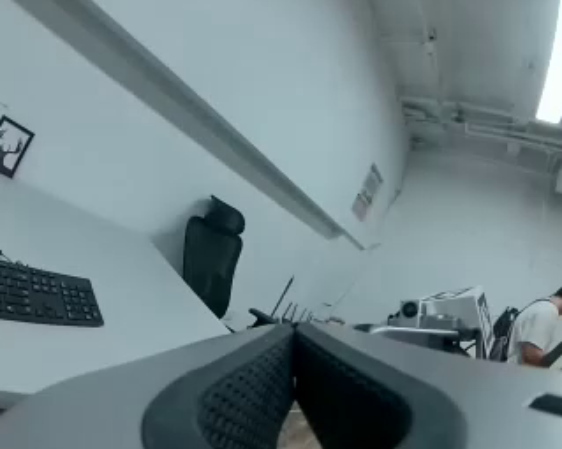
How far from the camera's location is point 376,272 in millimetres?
2860

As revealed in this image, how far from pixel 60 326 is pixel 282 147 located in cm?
139.3

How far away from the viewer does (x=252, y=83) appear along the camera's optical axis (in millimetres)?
1248

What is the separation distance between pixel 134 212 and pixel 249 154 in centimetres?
71.9

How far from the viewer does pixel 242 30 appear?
109.0cm

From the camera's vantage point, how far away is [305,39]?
4.483 feet

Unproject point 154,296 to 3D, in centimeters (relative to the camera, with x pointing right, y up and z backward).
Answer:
(-38.2, -22.1, -75.8)

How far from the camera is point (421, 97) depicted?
2264 millimetres

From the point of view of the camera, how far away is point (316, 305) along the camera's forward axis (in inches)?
109.81

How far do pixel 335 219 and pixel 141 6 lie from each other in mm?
1975

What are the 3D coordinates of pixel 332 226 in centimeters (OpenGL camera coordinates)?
(47.8, -1.9, -245.5)

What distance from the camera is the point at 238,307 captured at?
1935 millimetres

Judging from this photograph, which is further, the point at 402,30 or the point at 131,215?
the point at 402,30

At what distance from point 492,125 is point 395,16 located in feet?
4.860

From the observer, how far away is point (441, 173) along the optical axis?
9.396ft

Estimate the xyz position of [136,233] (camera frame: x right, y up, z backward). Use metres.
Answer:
(-0.713, -0.050, -1.233)

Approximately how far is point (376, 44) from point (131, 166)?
2.058 meters

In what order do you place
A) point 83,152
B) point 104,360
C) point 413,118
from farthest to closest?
point 413,118 > point 83,152 > point 104,360

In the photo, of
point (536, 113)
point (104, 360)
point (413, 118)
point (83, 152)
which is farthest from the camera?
point (413, 118)

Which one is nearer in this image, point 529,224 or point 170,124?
point 170,124

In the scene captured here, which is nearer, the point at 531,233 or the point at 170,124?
the point at 170,124

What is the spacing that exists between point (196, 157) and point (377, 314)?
2400mm

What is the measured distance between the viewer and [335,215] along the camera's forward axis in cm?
225.0
